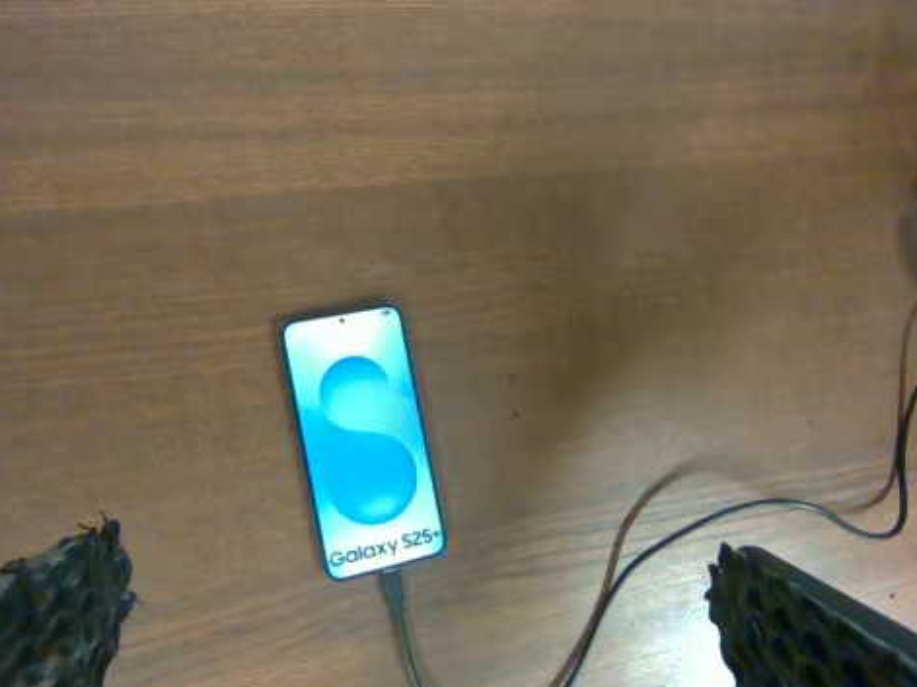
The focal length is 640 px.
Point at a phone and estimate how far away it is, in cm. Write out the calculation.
Location: (347, 357)
Edge pixels: (338, 313), (388, 567)
Span in pixels = sqrt((388 - 338)**2 + (567 - 313)**2) = 259 px
Physical span ~ 15.7 cm
Depth = focal length * physical span / span in pixels = 640 * 15.7 / 259 = 38.8 cm
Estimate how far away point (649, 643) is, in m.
0.429
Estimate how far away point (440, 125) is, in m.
0.425
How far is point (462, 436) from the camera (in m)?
0.409
